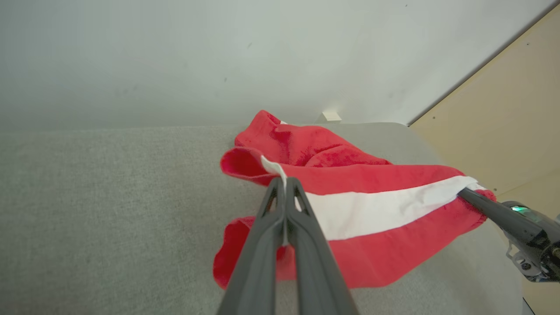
[request] How far into the scene is the spot at (198, 256), counting from the camera? Report lengths in inches. Just the number.
[reply] 6.9
[request] How far into the scene is the spot at (369, 56), counting from the camera? Report lengths in inches. Just the number.
[reply] 22.5
[request] How far into the scene is the spot at (204, 88), counting from the camera? Report lengths in inches. Just the number.
[reply] 17.5
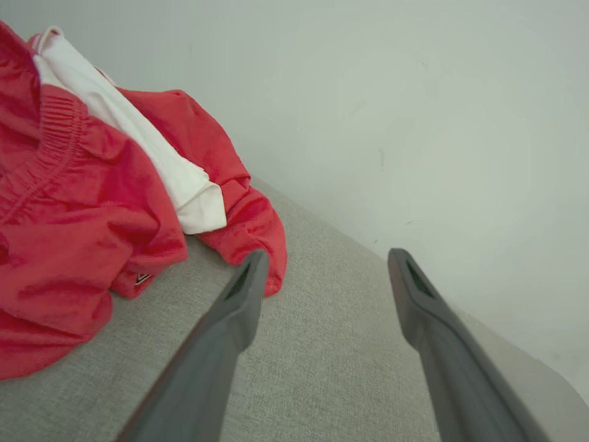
[request] How far into the scene is the gathered waistband @ (60, 123), counting from the camera? Report lengths in inches. Just the number.
[reply] 5.8
[request] How far into the scene is the spot at (81, 414), counting from the camera? Report lengths in inches. Just the number.
[reply] 5.3
[request] How far into the scene is the spot at (570, 110), counting from the camera? Report lengths in inches. Just the number.
[reply] 19.9
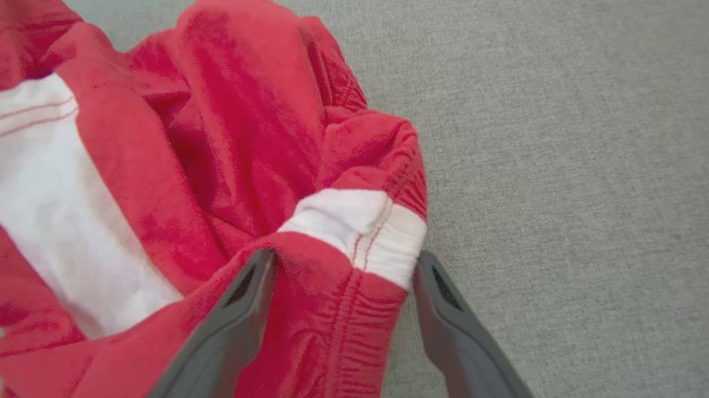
[request] How far into the scene is the garment @ (234, 116), counting from the camera? Report lengths in inches. Just the number.
[reply] 5.4
[request] How far into the scene is the spot at (146, 156), counting from the camera? Report lengths in inches. Just the number.
[reply] 5.4
[request] How far into the scene is the spot at (605, 42), counting from the camera? Report lengths in inches. Just the number.
[reply] 6.9
